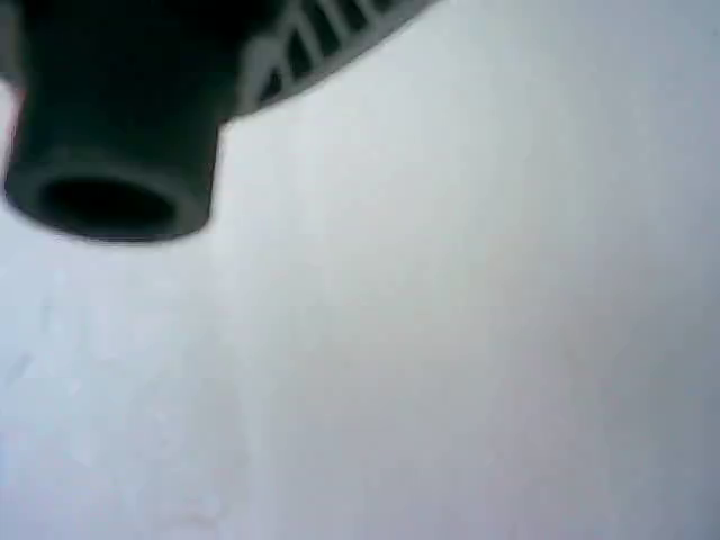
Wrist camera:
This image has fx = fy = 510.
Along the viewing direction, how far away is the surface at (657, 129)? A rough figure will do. The estimated depth of the surface at (657, 129) from the camera is 0.20 m.
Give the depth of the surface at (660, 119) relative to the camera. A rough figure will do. The distance between the camera and the surface at (660, 119) comes out to 0.20 m.
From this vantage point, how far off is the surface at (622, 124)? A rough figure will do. The surface at (622, 124) lies at roughly 0.20 m from the camera.
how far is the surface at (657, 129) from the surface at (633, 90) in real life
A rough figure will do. The segment joining the surface at (633, 90) and the surface at (657, 129) has a length of 0.02 m.
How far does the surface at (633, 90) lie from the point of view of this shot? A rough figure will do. The surface at (633, 90) has a depth from the camera of 0.20 m.
